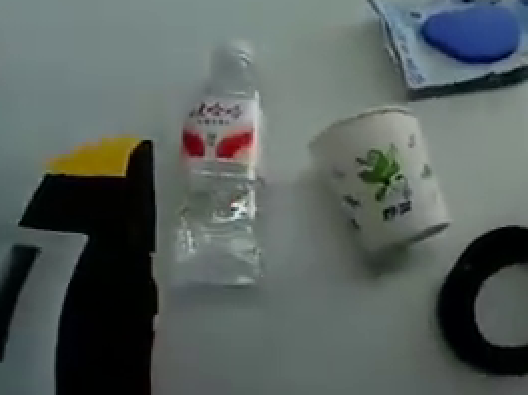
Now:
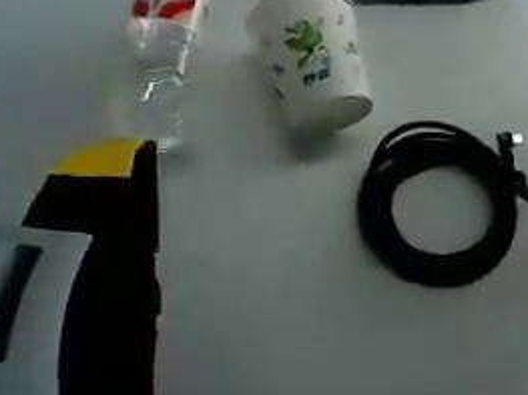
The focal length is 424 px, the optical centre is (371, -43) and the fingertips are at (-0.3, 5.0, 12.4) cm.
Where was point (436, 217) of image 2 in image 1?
[511, 313]
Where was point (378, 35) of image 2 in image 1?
[438, 133]
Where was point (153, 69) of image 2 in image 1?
[218, 208]
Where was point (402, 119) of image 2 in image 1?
[479, 229]
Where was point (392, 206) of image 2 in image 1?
[470, 309]
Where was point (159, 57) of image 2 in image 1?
[225, 201]
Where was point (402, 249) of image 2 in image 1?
[482, 347]
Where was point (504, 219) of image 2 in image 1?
out of view
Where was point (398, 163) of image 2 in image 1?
[475, 268]
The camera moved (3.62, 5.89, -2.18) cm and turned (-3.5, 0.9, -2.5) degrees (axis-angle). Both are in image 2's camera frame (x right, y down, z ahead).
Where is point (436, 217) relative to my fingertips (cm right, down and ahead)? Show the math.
In image 1: (511, 313)
Lens distortion: too large to triangulate
Estimated depth ≈ 22.4 cm
Right of the camera ≈ 4.0 cm
Down from the camera ≈ 16.1 cm
From the fingertips = (right, down, depth) − fingertips = (4.0, 16.1, 22.4) − (-0.3, 5.0, 12.4) = (4.3, 11.1, 10.0) cm
Between the fingers? no
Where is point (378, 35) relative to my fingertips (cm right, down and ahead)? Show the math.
In image 1: (438, 133)
Lens distortion: too large to triangulate
Estimated depth ≈ 34.5 cm
Right of the camera = (x − centre x) × depth ÷ focal length = (378 − 371) × 34.5 ÷ 424 = 0.6 cm
Down from the camera = (y − centre y) × depth ÷ focal length = (35 − (-43)) × 34.5 ÷ 424 = 6.3 cm
From the fingertips = (right, down, depth) − fingertips = (0.6, 6.3, 34.5) − (-0.3, 5.0, 12.4) = (0.9, 1.3, 22.1) cm
Between the fingers? no
